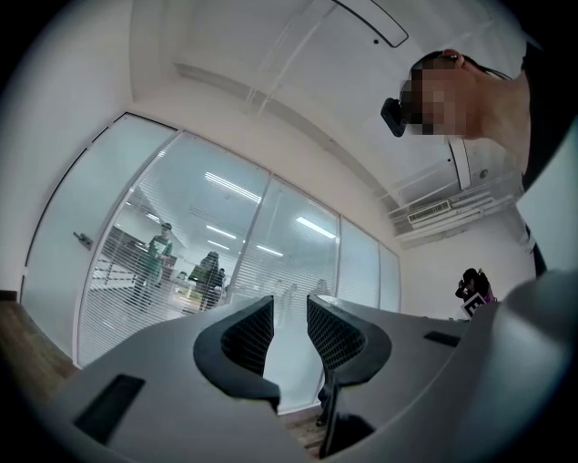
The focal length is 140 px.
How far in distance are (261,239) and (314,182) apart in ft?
3.188

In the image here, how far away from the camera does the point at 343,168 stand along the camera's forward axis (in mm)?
2096

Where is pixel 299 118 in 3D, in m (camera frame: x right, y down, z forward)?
(0.139, -1.564, 1.588)

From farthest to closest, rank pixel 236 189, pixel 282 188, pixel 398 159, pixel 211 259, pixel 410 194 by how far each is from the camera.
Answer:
1. pixel 410 194
2. pixel 398 159
3. pixel 282 188
4. pixel 236 189
5. pixel 211 259

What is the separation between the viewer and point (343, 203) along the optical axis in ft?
5.783

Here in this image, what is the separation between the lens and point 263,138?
136.7cm

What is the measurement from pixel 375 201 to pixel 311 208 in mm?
1774

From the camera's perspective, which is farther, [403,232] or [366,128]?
[403,232]

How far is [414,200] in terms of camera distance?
2065 millimetres

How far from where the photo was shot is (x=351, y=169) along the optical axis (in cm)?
213.5

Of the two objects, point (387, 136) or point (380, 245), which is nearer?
point (387, 136)

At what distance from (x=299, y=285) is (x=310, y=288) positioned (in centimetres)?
12.0

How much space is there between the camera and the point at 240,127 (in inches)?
49.25

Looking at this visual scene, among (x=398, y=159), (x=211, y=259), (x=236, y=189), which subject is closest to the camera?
(x=211, y=259)

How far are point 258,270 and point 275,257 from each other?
168 mm

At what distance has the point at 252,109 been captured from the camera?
1422 mm

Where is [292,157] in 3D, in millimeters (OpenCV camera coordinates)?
(43, -882, 1510)

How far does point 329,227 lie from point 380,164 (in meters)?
1.417

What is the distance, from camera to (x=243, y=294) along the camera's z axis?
870 millimetres

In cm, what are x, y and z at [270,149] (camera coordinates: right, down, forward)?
(-19.9, -89.3, 136.6)

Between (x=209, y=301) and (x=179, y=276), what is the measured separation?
245 millimetres

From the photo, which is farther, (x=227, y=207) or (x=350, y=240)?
(x=350, y=240)

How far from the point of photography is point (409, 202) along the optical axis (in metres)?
2.174
